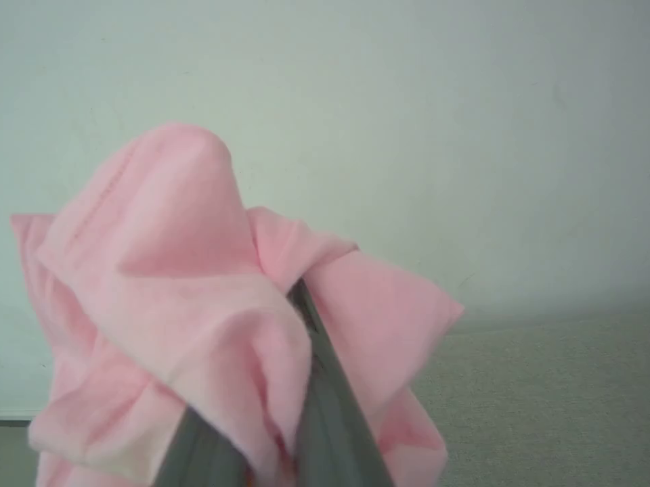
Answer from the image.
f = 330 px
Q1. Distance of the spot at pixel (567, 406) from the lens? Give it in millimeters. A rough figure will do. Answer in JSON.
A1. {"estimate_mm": 331}

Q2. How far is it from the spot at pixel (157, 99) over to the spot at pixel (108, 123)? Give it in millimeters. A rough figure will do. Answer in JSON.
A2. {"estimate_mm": 72}

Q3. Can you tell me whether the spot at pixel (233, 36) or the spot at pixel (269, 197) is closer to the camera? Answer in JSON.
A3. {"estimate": "spot at pixel (233, 36)"}

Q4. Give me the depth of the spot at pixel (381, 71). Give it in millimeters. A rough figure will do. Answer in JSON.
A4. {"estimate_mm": 347}

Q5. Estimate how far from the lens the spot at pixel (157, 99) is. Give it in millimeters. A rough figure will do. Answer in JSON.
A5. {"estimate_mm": 357}

